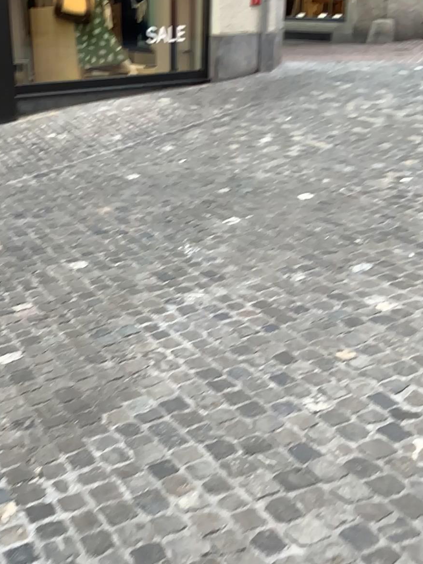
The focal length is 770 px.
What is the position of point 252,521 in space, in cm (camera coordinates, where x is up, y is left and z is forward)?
(-67, -12, 212)

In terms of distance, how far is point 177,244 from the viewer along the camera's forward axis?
433 centimetres

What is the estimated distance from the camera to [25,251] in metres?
4.44

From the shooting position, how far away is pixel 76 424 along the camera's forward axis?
266 cm

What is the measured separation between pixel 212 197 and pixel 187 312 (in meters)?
1.73

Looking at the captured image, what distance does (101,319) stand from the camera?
11.4 ft

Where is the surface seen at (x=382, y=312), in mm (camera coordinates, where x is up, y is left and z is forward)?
(-132, -721, 3302)

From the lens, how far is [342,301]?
11.3ft

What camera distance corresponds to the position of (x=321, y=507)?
2.16 metres

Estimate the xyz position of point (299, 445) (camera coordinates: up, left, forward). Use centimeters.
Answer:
(-53, -28, 245)

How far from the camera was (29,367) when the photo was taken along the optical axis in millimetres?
3084

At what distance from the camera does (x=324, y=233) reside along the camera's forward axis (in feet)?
14.1

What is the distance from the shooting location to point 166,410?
2.71m
